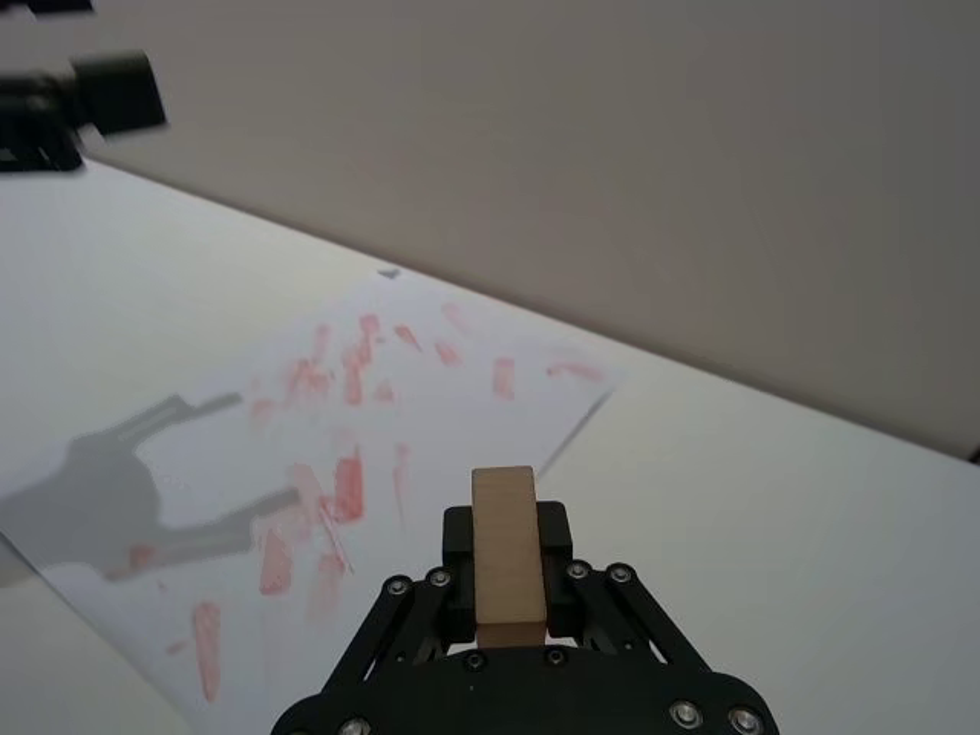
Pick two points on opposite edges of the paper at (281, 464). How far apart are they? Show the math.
Actual size ~ 29.5 cm
Opposite edges: (106, 633), (459, 294)
Size in the image = sqrt((459 - 106)**2 + (633 - 294)**2) = 489 px
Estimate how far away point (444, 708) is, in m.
0.100
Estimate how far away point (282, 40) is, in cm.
42.9
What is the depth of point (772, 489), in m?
0.328
